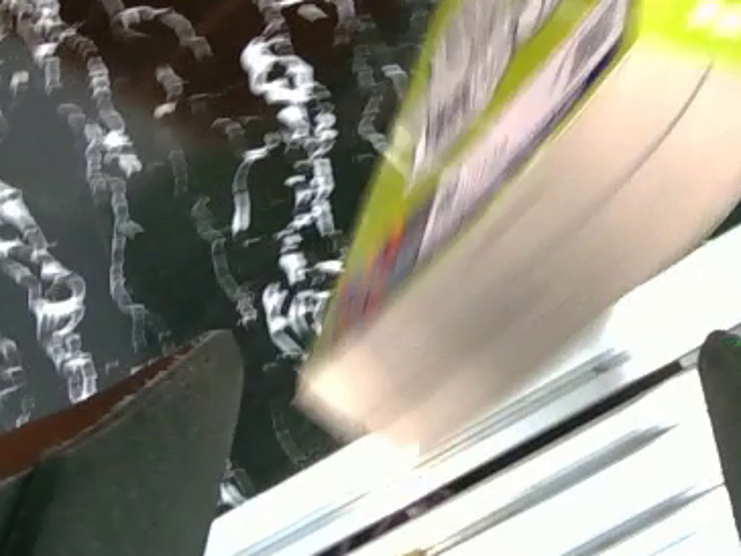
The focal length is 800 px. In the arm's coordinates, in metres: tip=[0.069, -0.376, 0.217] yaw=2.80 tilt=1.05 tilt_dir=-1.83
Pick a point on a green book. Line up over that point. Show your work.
Green book: at (599, 100)
Going straight down, the gripper lands at: (483, 360)
Error right in the picture ≈ 0.025 m
Error up in the picture ≈ 0.035 m
Picture right, in the arm's axes = (cos(yaw), sin(yaw)) = (cos(2.80), sin(2.80)) = (-0.942, 0.335)
Picture up, in the arm's axes = (-sin(yaw), cos(yaw)) = (-0.335, -0.942)
Move = error right × picture right + error up × picture up = 0.025 × (-0.942, 0.335) + 0.035 × (-0.335, -0.942) = (-0.035, -0.025) m
New position = tip + move = (0.069, -0.376) + (-0.035, -0.025) = (0.034, -0.401) m
Distance to move = √((-0.035)² + (-0.025)²) = 0.043 m
Lined up already (within 0.02 m)? 0.043 ≥ 0.02, so no
